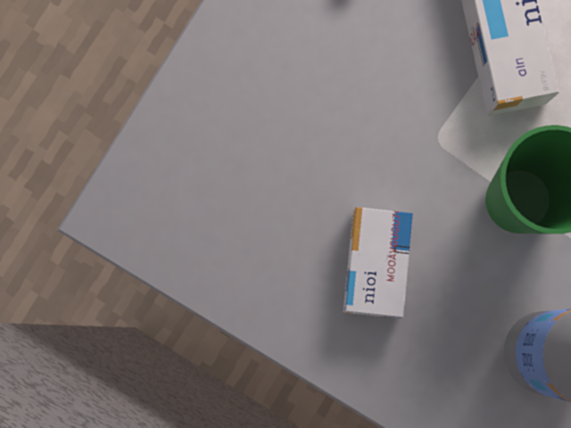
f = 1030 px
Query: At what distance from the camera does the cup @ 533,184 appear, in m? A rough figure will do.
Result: 0.76
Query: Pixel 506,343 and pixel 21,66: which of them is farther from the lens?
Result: pixel 21,66
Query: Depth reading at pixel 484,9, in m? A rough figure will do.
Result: 0.73
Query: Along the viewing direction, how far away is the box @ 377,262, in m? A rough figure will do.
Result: 0.72
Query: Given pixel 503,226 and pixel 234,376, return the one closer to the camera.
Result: pixel 503,226
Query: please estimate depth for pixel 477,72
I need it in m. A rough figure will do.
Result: 0.77
